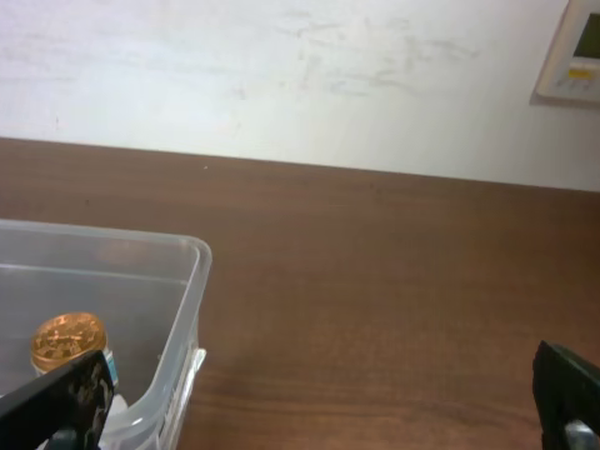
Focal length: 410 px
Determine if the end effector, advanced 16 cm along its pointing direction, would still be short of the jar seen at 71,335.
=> no
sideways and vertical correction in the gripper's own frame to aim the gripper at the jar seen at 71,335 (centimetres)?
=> left by 13.8 cm / down by 8.8 cm
